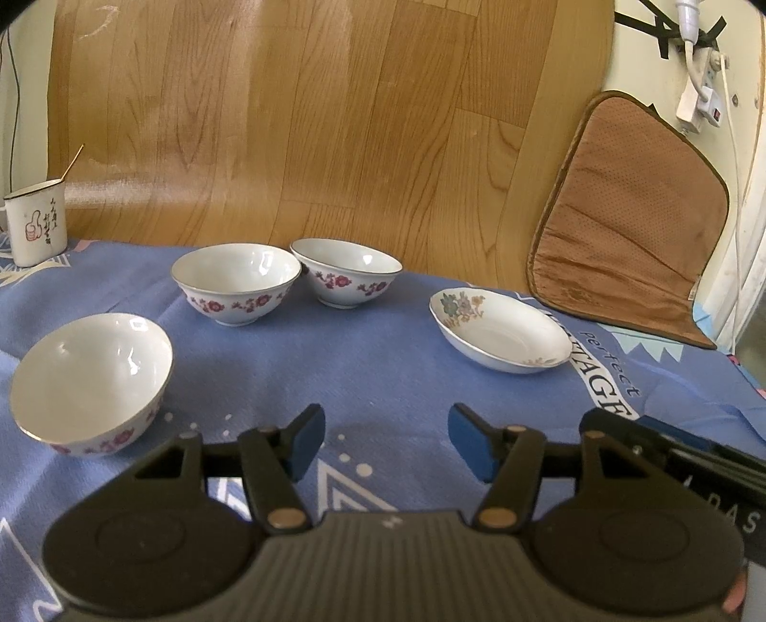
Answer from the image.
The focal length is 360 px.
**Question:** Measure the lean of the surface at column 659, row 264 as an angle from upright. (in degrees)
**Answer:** Approximately 2 deg.

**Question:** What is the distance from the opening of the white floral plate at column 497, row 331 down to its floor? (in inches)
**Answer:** Approximately 0.7 in.

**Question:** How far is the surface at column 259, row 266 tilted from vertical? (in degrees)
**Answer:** Approximately 42 deg.

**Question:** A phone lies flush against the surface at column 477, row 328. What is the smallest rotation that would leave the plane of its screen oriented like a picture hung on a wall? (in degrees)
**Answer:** Approximately 86 deg.

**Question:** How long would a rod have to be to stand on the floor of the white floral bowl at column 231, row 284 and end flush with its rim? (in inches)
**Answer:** Approximately 1.0 in.

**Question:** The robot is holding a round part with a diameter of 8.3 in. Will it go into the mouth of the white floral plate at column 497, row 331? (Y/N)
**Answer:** N.

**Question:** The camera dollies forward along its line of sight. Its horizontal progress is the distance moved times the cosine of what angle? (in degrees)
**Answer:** Approximately 29 deg.

